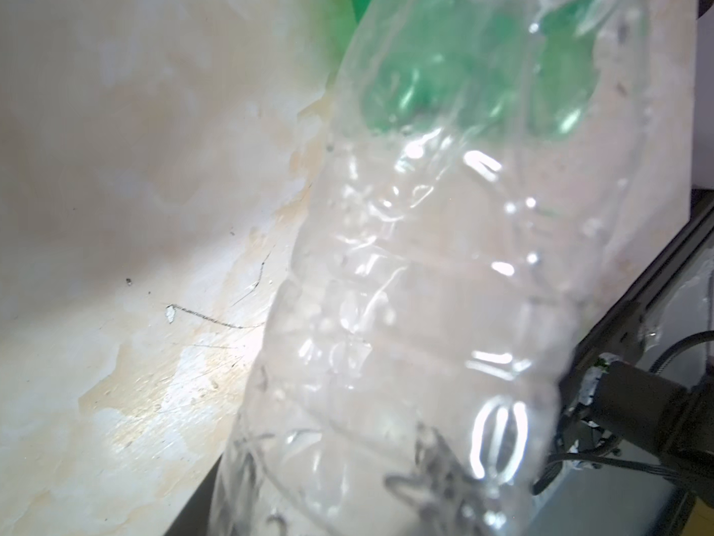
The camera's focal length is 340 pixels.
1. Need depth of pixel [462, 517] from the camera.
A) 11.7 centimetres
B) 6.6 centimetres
B)
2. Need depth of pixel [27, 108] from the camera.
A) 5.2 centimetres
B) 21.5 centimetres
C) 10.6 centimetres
C)
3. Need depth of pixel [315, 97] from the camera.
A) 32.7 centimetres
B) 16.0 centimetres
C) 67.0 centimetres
B)
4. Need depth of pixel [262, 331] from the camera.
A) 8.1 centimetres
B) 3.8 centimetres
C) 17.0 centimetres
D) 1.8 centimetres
C)
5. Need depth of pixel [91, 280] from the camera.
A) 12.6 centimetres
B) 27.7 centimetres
A)
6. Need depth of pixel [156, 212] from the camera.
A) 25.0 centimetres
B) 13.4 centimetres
B)
